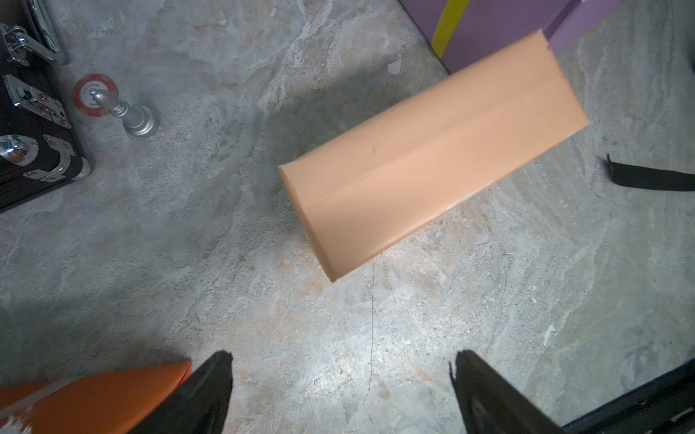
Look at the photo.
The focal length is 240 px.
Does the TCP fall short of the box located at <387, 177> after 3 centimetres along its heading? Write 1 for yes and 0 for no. 1
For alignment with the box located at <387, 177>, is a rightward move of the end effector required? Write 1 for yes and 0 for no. 1
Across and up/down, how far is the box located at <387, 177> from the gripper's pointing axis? right: 2.3 centimetres, up: 5.1 centimetres
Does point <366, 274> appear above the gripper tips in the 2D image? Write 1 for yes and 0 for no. 1
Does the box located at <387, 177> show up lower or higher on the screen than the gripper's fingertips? higher
